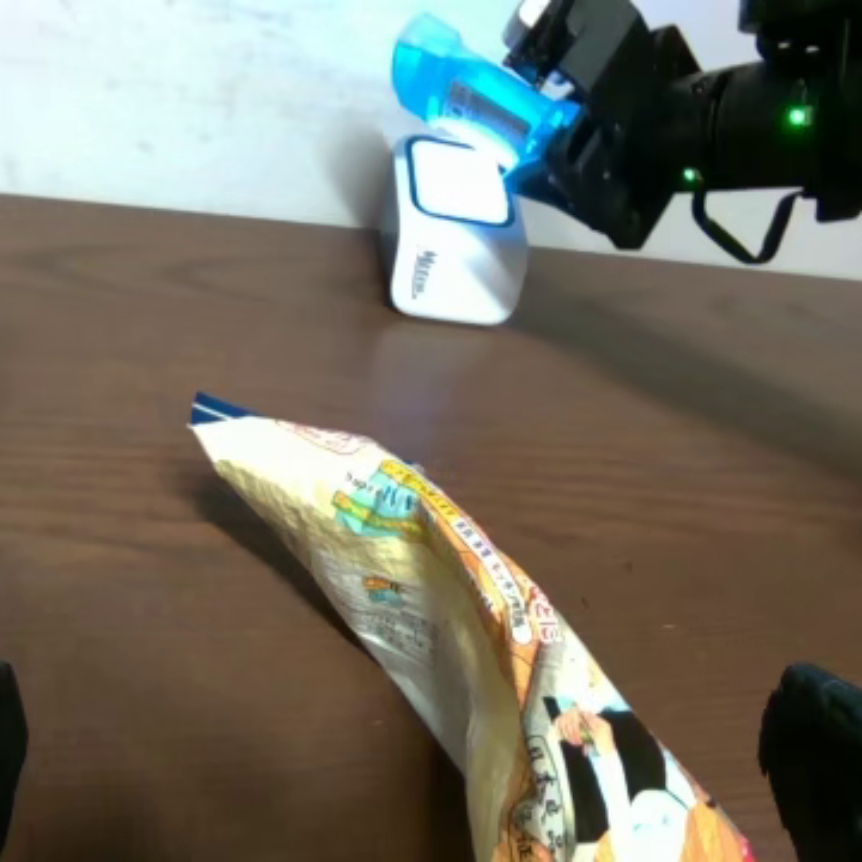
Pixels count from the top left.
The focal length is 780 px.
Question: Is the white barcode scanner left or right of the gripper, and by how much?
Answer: 1.7 inches to the right

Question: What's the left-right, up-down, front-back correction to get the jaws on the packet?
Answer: 1.7 inches to the right, 2.7 inches down, 1.7 inches forward

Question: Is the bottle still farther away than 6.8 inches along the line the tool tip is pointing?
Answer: Yes

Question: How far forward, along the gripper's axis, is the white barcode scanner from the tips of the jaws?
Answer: 16.7 inches

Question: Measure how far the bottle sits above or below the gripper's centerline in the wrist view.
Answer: 2.0 inches up

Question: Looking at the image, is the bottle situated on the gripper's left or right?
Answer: Right

